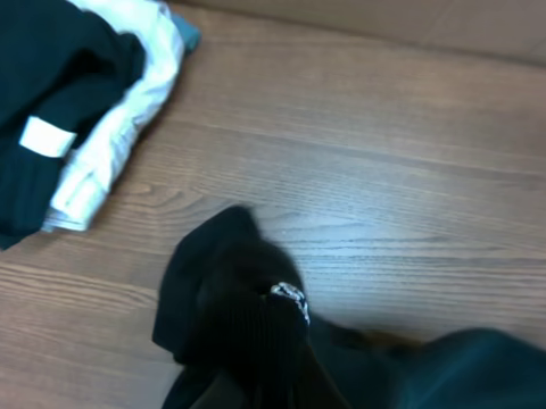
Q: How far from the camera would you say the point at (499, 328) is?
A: 43.8 cm, roughly.
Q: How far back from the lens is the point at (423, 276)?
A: I'd estimate 44.7 cm.
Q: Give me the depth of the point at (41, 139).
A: Roughly 31.0 cm.
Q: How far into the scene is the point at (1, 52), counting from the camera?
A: Depth: 31.5 cm.
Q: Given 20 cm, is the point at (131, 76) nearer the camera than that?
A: No
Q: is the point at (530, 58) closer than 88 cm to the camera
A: Yes
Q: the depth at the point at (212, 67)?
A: About 48.9 cm.
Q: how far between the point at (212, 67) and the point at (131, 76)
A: That's roughly 14.1 cm.
